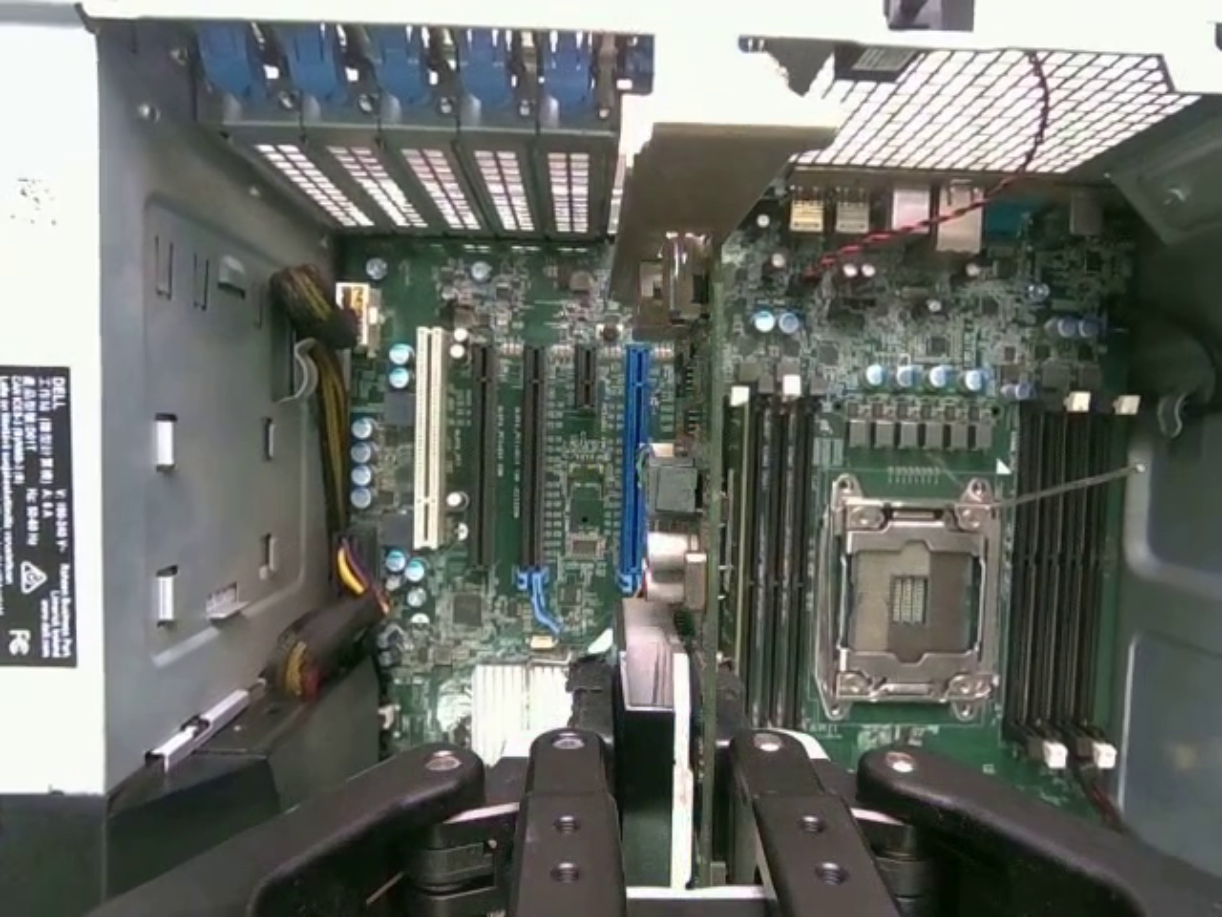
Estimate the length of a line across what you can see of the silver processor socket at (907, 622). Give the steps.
True size ≈ 8.3 cm
Endpoints: (905, 702), (911, 501)
Size in the image = √((911 − 905)² + (702 − 501)²) = 201 px
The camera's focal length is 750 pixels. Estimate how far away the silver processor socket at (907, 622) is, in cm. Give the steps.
Depth = focal length × true size ÷ size in the image = 750 × 8.3 ÷ 201 = 31.0 cm
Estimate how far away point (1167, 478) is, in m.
0.29
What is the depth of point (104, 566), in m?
0.16
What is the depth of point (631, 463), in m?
0.30
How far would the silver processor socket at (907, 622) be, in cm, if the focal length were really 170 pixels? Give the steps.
Depth = focal length × true size ÷ size in the image = 170 × 8.3 ÷ 201 = 7.0 cm
